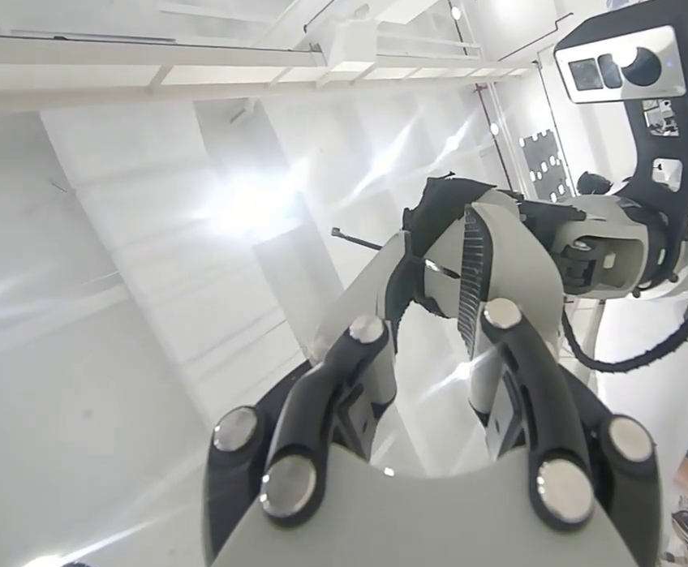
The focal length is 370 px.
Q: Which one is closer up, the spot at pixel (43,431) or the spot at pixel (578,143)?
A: spot at pixel (43,431)
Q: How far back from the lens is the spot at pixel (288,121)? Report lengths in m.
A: 5.08
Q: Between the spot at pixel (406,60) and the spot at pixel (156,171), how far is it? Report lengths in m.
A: 3.90
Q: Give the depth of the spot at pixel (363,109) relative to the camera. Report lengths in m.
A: 5.49
